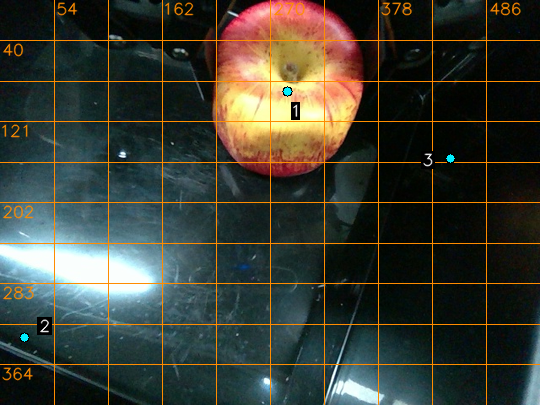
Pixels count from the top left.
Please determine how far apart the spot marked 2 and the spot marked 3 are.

around 8.4 inches

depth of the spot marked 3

around 5.9 inches

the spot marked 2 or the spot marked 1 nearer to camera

the spot marked 1

